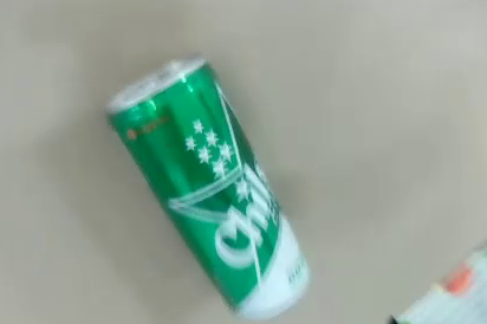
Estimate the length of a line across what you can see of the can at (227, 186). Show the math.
Actual size ≈ 4.8 cm
Edges: (171, 218), (260, 168)
Size in the image = √((260 - 171)² + (218 - 168)²) = 102 px
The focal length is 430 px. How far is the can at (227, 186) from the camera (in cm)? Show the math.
Depth = focal length · actual size / size in the image = 430 · 4.8 / 102 = 20.2 cm
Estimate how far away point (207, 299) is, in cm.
26.8
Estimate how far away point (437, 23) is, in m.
0.252
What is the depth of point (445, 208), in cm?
31.8
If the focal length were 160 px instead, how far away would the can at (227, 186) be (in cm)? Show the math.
Depth = focal length · actual size / size in the image = 160 · 4.8 / 102 = 7.5 cm
